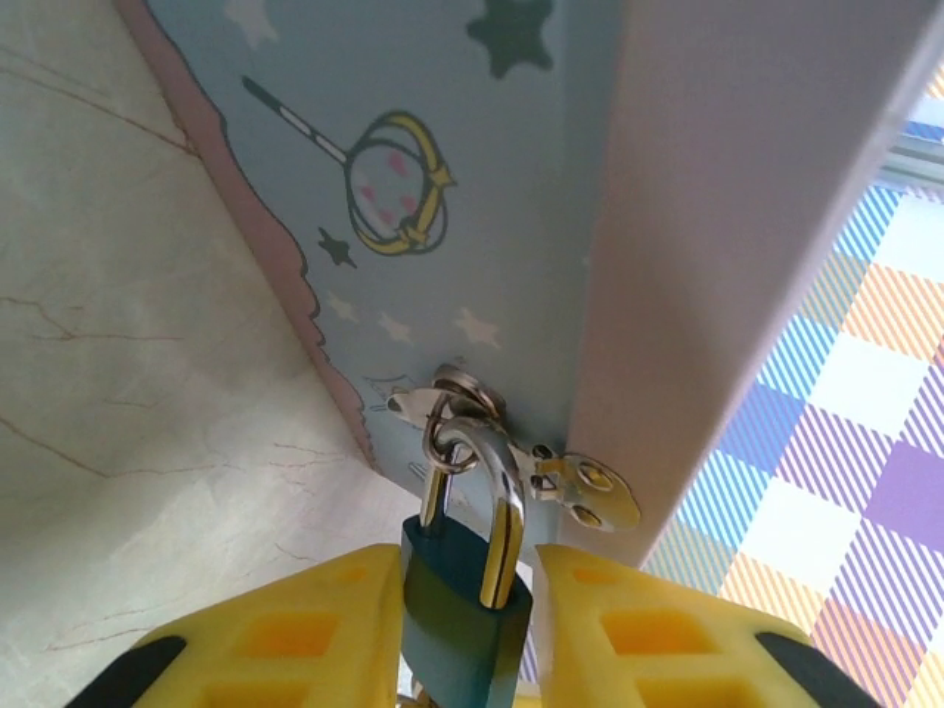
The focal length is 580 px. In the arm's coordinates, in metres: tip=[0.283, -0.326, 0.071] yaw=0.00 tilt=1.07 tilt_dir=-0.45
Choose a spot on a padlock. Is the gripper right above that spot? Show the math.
Padlock: at (455, 583)
Going straight down, the gripper lands at: (468, 575)
Error right in the image ~ -0.002 m
Error up in the image ~ 0.001 m
Image right, in the arm's axes = (cos(yaw), sin(yaw)) = (cos(0.00), sin(0.00)) = (1.000, 0.000)
Image up, in the arm's axes = (-sin(yaw), cos(yaw)) = (0.000, 1.000)
Move = error right * image right + error up * image up = -0.002 * (1.000, 0.000) + 0.001 * (0.000, 1.000) = (-0.002, 0.001) m
Target = tip + move = (0.283, -0.326) + (-0.002, 0.001) = (0.281, -0.325) m
Distance to move = sqrt((-0.002)**2 + 0.001**2) = 0.002 m
Lined up (within 0.02 m)? 0.002 < 0.02, so yes
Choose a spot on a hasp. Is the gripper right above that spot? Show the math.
Hasp: at (583, 488)
Going straight down, the gripper lands at: (468, 575)
Error right in the image ~ 0.020 m
Error up in the image ~ 0.006 m
Image right, in the arm's axes = (cos(yaw), sin(yaw)) = (cos(0.00), sin(0.00)) = (1.000, 0.000)
Image up, in the arm's axes = (-sin(yaw), cos(yaw)) = (0.000, 1.000)
Move = error right * image right + error up * image up = 0.020 * (1.000, 0.000) + 0.006 * (0.000, 1.000) = (0.020, 0.006) m
Target = tip + move = (0.283, -0.326) + (0.020, 0.006) = (0.303, -0.320) m
Distance to move = sqrt(0.020**2 + 0.006**2) = 0.021 m
Lined up (within 0.02 m)? 0.021 >= 0.02, so no
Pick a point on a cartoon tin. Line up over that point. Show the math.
Cartoon tin: at (444, 133)
Going straight down, the gripper lands at: (468, 575)
Error right in the image ~ 0.014 m, ignoring height (the point only appears left of the landing spot because of the viewpoint)
Error up in the image ~ 0.066 m
Image right, in the arm's axes = (cos(yaw), sin(yaw)) = (cos(0.00), sin(0.00)) = (1.000, 0.000)
Image up, in the arm's axes = (-sin(yaw), cos(yaw)) = (0.000, 1.000)
Move = error right * image right + error up * image up = 0.014 * (1.000, 0.000) + 0.066 * (0.000, 1.000) = (0.014, 0.066) m
Target = tip + move = (0.283, -0.326) + (0.014, 0.066) = (0.297, -0.260) m
Distance to move = sqrt(0.014**2 + 0.066**2) = 0.067 m
Lined up before the move (within 0.02 m)? 0.067 >= 0.02, so no
